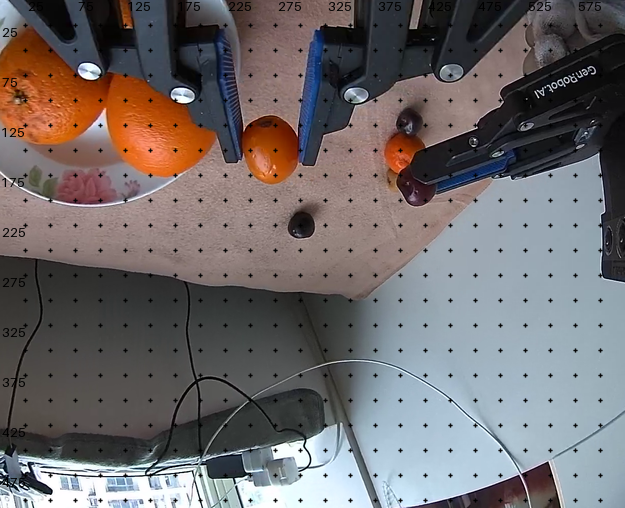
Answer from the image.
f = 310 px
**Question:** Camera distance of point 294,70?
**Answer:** 0.192m

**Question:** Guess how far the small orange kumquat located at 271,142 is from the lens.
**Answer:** 0.109m

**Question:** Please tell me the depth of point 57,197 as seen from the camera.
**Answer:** 0.160m

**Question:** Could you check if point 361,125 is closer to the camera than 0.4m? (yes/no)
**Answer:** yes

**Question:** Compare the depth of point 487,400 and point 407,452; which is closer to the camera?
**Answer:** point 487,400

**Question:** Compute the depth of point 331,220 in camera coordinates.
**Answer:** 0.342m

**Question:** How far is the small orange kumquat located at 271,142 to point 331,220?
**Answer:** 0.235m

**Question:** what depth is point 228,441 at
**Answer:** 0.368m

